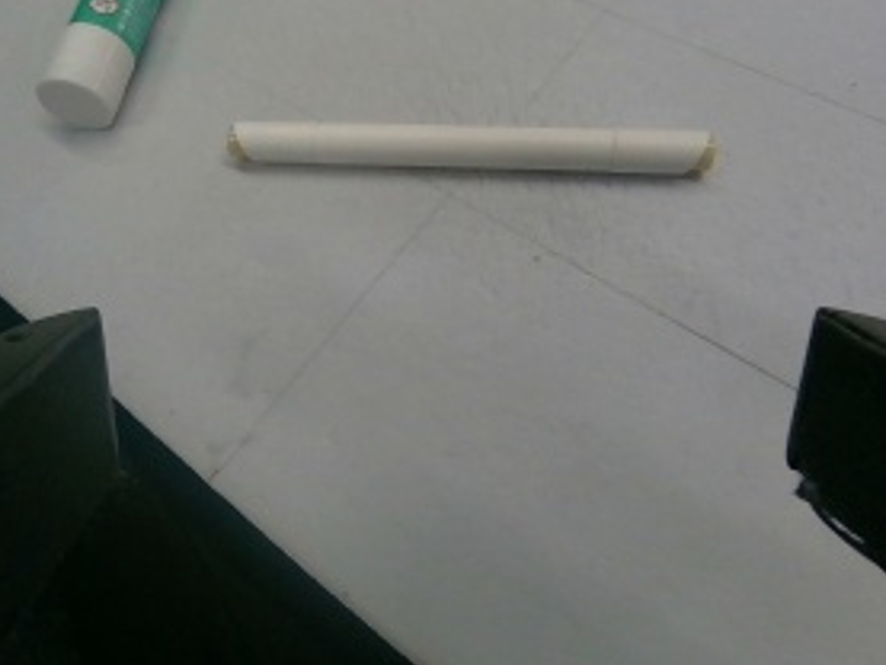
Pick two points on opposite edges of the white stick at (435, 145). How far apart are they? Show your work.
Actual span ≈ 14.5 cm
Opposite edges: (231, 139), (714, 154)
Span in the image = √((714 - 231)² + (154 - 139)²) = 483 px
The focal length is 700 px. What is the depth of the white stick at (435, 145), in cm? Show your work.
Depth = focal length · actual span / span in the image = 700 · 14.5 / 483 = 21.0 cm
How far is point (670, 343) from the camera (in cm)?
18.3
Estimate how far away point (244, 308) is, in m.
0.206
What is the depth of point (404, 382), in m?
0.189
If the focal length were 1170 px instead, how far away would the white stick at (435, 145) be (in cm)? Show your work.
Depth = focal length · actual span / span in the image = 1170 · 14.5 / 483 = 35.1 cm
